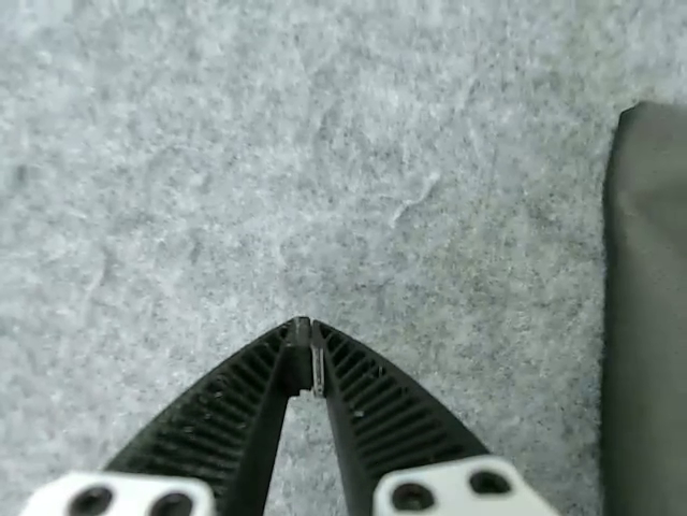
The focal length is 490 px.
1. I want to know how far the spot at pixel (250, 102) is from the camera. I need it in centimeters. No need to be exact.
It's about 13 cm away.
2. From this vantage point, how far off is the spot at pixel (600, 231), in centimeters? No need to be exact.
The depth is 14 cm.
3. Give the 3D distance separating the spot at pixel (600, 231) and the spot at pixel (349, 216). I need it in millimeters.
I get 74 mm.
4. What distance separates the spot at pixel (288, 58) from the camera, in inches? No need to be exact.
I'd say 5 in.
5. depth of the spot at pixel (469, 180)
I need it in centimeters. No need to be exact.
Somewhere near 14 cm.
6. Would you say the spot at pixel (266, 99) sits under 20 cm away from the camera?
yes
